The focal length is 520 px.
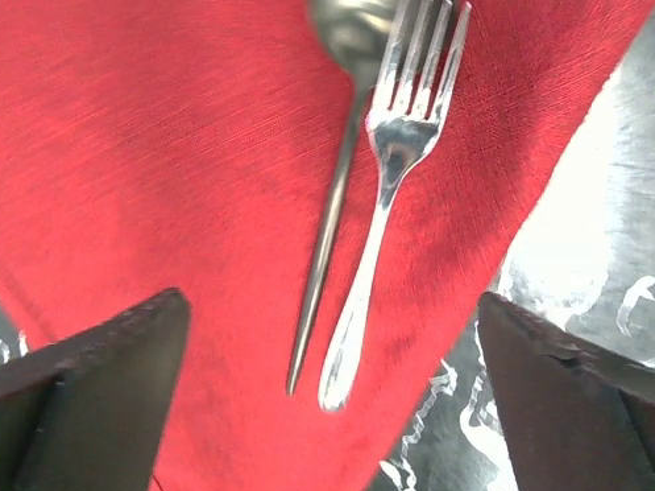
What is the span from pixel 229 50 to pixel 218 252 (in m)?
0.09

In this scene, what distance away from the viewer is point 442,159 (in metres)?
0.20

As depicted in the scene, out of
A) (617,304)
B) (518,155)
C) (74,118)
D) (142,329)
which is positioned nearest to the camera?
(142,329)

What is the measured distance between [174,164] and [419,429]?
0.17 meters

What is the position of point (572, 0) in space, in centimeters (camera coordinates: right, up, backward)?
(8.0, 8.0, -16.3)

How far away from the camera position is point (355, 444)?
26.4 cm

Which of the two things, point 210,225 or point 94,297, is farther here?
point 94,297

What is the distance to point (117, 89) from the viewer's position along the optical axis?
8.48 inches

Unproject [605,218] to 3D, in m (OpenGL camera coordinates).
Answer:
(0.106, 0.010, -0.192)

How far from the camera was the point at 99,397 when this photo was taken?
0.310 feet

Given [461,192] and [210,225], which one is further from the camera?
[210,225]

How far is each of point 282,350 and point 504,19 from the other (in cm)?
17.3

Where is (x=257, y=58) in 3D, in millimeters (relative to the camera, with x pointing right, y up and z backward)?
(-27, 71, -196)

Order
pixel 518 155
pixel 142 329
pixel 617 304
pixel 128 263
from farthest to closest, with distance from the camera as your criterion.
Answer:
pixel 128 263
pixel 617 304
pixel 518 155
pixel 142 329

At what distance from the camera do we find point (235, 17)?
0.19 meters

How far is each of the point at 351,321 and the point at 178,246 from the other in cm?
8.7

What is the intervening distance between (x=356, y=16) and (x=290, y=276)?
0.373ft

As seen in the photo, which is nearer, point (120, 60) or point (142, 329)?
point (142, 329)

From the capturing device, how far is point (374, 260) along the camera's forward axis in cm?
21.7

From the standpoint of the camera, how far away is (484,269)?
207 mm

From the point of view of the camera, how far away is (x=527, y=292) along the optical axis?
21.3 cm

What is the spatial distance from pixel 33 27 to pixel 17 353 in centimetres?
18.6

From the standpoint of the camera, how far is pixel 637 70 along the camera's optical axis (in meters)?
0.17
